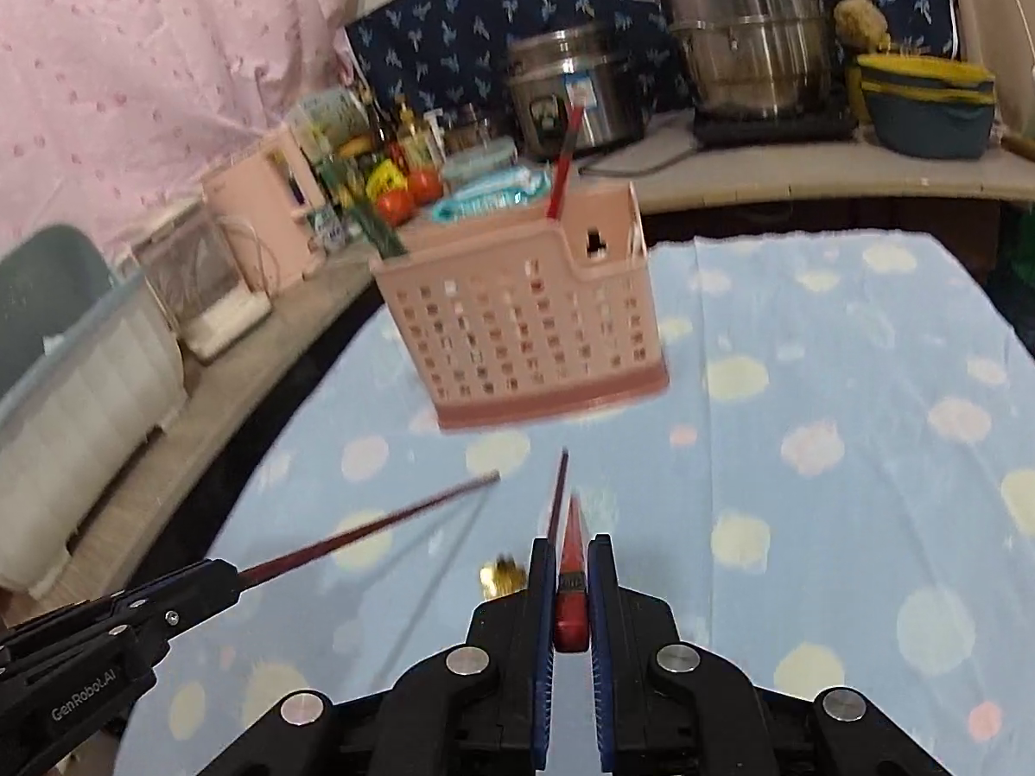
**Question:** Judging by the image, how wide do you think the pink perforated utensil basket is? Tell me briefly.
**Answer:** About 7.0 inches.

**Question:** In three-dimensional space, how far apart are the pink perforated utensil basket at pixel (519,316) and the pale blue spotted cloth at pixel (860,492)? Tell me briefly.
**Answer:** I get 9.6 inches.

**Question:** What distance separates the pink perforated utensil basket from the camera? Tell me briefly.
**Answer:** Around 13.9 inches.

